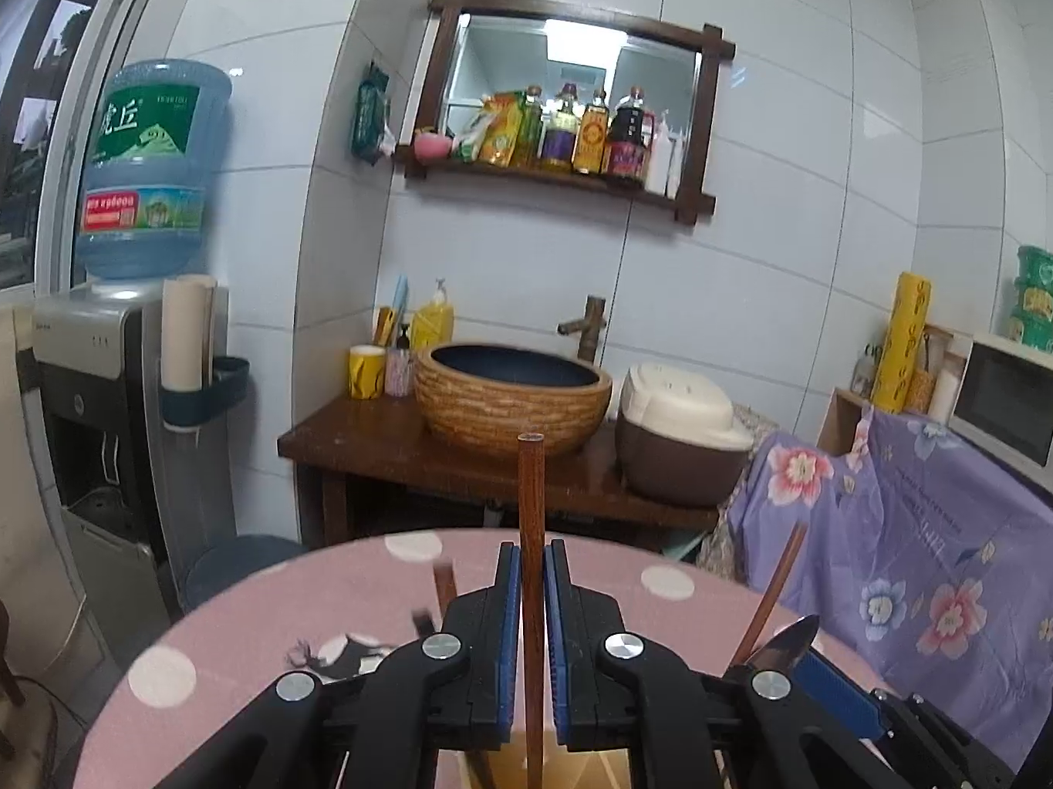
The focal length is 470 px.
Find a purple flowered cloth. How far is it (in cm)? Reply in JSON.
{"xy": [917, 534], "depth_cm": 72.5}
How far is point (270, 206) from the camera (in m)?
0.677
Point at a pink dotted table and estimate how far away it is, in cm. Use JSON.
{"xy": [237, 658], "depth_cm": 32.5}
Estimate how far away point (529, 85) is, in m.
0.937
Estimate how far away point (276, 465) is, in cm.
84.6
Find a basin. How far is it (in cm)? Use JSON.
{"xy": [513, 396], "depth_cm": 74.9}
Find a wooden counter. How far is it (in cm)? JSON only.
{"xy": [392, 448], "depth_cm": 80.3}
